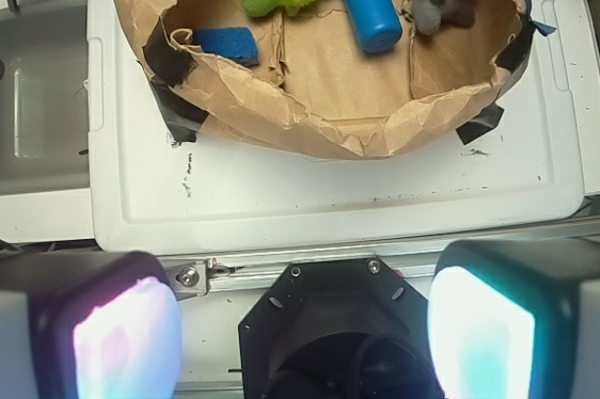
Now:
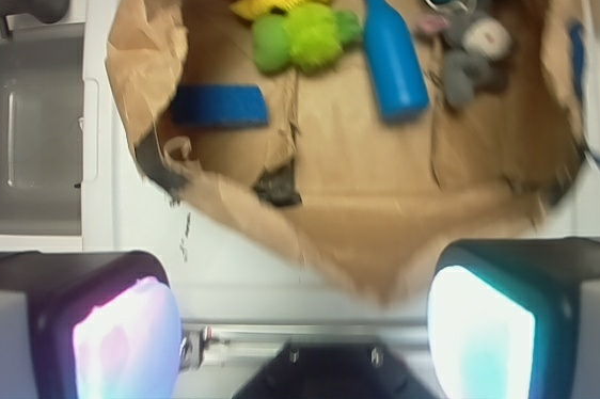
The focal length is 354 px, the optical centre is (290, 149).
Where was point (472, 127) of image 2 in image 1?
[444, 56]
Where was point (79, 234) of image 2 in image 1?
[87, 184]
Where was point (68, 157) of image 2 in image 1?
[73, 125]
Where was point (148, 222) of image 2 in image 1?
[153, 164]
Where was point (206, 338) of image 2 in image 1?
[211, 267]
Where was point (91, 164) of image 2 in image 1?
[97, 115]
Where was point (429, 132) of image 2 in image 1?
[406, 62]
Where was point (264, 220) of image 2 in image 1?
[258, 91]
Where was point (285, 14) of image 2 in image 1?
out of view
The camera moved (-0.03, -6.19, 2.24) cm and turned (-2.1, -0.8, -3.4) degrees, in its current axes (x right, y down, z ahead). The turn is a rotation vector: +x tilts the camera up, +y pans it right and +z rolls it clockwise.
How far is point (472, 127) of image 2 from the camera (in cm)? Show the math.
Same point in image 1: (444, 56)
Lens distortion: small
Without the rotation = (444, 56) rotated by (2.1, 0.8, 3.4) degrees = (457, 51)
Disparity in y = 51 - 127 = -76 px
Pixels from centre = 51 - 149 = -98 px
Depth = (focal length · move down - pixels from centre · move ahead) / disparity = (354 · (-6.19) - (-98) · 2.24) / (-76) = (-2191.26 - (-219.52)) / (-76) = -1971.74 / (-76) = 25.9 cm
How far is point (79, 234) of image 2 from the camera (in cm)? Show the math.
Same point in image 1: (87, 184)
Lens distortion: too large to triangulate
Depth by eye ≈ 29.5 cm
